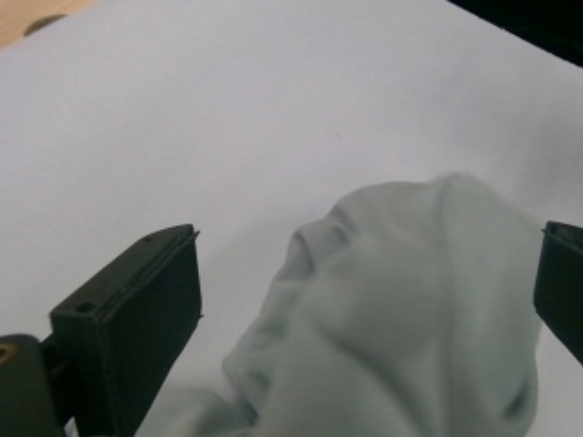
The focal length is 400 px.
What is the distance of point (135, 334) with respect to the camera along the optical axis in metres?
0.067

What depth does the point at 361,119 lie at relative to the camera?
0.282m

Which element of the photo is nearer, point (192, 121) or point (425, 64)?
point (192, 121)

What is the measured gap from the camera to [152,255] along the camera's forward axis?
0.077 metres

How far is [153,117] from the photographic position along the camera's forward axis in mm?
267

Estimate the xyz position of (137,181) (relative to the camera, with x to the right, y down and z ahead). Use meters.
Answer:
(-0.091, -0.022, 0.243)

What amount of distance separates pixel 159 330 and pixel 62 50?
0.285m

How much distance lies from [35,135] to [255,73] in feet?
0.480

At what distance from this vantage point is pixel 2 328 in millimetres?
199

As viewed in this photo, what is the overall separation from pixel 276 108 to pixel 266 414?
193 mm

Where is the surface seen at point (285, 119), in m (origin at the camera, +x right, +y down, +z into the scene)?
(-0.004, -0.069, 0.276)

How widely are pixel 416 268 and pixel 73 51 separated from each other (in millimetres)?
274

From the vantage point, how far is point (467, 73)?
315mm

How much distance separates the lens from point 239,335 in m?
0.206

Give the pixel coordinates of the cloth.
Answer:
[396, 308]

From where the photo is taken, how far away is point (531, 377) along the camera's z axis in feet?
0.658

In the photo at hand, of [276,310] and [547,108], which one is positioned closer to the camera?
[276,310]

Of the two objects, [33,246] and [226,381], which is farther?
[33,246]
